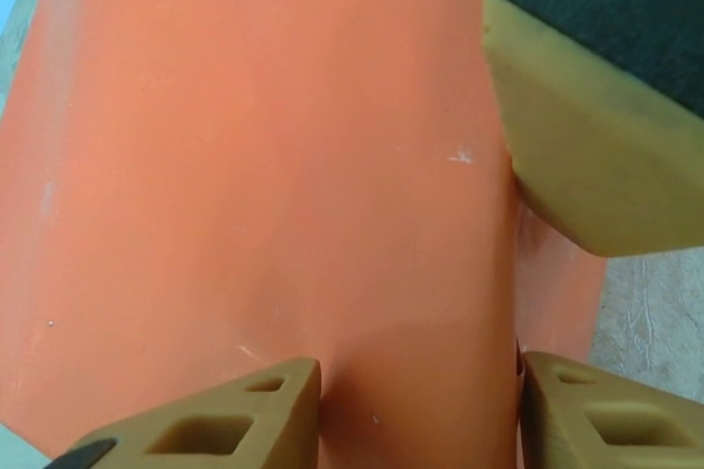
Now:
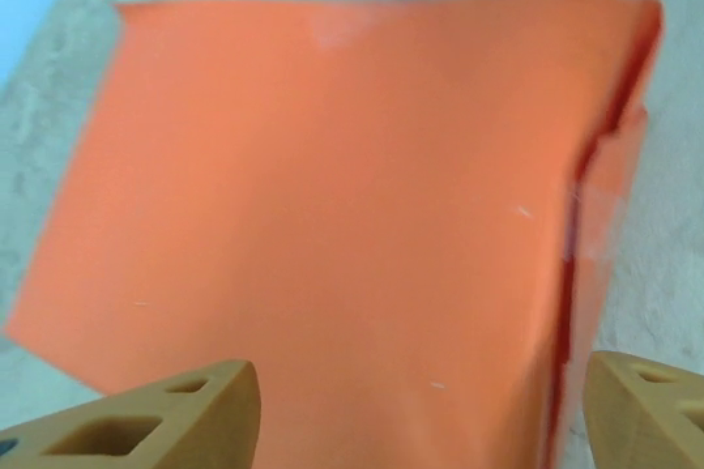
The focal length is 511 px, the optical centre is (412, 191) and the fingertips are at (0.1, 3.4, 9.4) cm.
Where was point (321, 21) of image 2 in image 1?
out of view
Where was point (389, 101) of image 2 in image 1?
[307, 40]
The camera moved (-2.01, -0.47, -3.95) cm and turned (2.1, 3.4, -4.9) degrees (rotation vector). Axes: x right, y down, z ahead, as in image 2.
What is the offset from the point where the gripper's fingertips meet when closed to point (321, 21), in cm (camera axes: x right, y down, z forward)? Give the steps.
In image 1: out of view, so can't triangulate
Depth by eye: about 17.0 cm
Right of the camera = (x - centre x) * depth / focal length = (321 - 412) * 17.0 / 511 = -3.0 cm
Down from the camera = (y - centre y) * depth / focal length = (21 - 191) * 17.0 / 511 = -5.7 cm
Offset = (right, down, depth) - fingertips = (-3.0, -5.7, 17.0) - (0.1, 3.4, 9.4) = (-3.1, -9.1, 7.6) cm
If I closed now, would that point be between the fingertips? no
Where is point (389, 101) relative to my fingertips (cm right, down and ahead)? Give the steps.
In image 1: (307, 40)
Lens distortion: small
Corrected for the turn = (307, 40) rotated by (-2.1, -3.4, 4.9) degrees = (289, 49)
Parallax in x = 289 - 389 = -100 px
Pixels from centre = 289 - 412 = -123 px
Depth = (focal length * move right - pixels from centre * move ahead) / parallax = (511 * (-2.01) - (-123) * (-3.95)) / (-100) = (-1027.11 - 485.85) / (-100) = -1512.96 / (-100) = 15.1 cm
Right of the camera = (x - centre x) * depth / focal length = (389 - 412) * 15.1 / 511 = -0.7 cm
Down from the camera = (y - centre y) * depth / focal length = (101 - 191) * 15.1 / 511 = -2.7 cm
Offset = (right, down, depth) - fingertips = (-0.7, -2.7, 15.1) - (0.1, 3.4, 9.4) = (-0.8, -6.1, 5.7) cm
If I closed now, would that point be between the fingertips? no
